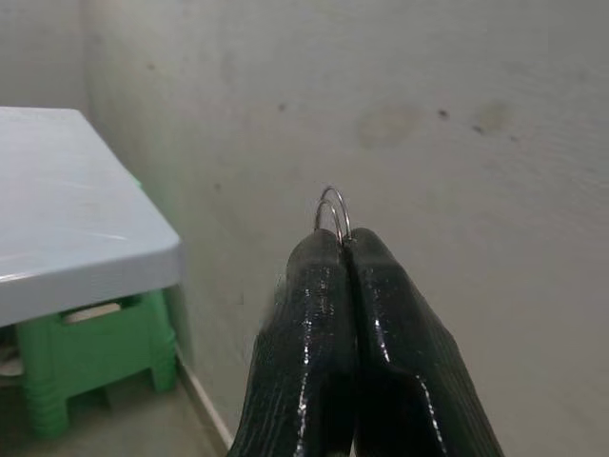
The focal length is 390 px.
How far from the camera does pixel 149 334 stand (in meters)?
0.951

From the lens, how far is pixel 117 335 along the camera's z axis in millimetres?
906

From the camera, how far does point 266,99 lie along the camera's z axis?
21.10 inches

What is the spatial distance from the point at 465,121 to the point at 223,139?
457 millimetres

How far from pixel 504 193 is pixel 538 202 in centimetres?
2.4

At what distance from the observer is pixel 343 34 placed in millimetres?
398

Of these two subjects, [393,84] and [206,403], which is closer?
[393,84]

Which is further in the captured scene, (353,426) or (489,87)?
(489,87)

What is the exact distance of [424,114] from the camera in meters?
0.333

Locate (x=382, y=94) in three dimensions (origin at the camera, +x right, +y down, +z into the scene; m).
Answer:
(0.076, -0.121, 0.369)

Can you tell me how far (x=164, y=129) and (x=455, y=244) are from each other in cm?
75.8

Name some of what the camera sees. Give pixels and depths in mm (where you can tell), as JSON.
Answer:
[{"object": "green plastic stool", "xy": [90, 357], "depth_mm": 886}, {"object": "thin silver key ring", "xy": [331, 208]}]

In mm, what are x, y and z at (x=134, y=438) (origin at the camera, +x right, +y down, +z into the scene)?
(-397, 514, 906)

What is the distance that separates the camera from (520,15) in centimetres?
26.1

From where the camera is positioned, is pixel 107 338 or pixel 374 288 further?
pixel 107 338

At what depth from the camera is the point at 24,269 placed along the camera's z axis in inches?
12.18

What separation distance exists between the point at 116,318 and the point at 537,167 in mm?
904

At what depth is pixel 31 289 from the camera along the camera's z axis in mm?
302
